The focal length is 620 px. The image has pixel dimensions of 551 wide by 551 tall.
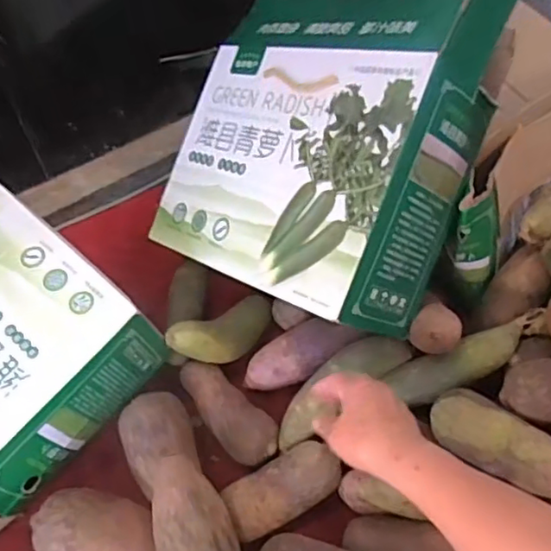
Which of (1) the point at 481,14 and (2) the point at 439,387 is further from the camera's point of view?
(2) the point at 439,387

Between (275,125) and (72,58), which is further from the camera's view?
(72,58)

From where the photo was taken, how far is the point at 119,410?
746mm

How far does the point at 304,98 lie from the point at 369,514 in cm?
47.2

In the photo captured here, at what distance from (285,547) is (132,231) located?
0.506 metres

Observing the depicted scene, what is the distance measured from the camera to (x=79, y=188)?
0.955 meters

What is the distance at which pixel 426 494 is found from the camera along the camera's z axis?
0.420 meters

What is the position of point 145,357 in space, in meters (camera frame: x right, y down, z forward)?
(-0.155, 0.098, 0.732)

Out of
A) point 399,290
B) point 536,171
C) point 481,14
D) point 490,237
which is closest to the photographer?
point 481,14

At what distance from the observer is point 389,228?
1.998ft

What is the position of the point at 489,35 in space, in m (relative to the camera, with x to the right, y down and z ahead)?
(0.206, -0.229, 0.609)

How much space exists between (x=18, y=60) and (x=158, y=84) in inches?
7.92

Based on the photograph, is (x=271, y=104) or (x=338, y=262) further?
(x=271, y=104)

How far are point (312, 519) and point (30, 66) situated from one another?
2.296 feet

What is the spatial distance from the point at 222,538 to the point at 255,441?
0.127 m

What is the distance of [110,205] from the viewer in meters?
0.963

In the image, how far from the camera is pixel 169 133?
102.4 cm

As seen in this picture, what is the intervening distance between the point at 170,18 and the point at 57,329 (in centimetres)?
72.2

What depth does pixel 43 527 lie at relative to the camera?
638 mm

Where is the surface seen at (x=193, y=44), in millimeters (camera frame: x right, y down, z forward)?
(-154, -430, 1195)

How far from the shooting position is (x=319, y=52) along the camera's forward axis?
702 millimetres

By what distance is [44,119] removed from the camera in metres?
0.906

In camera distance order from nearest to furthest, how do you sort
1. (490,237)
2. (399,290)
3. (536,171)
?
(399,290)
(490,237)
(536,171)
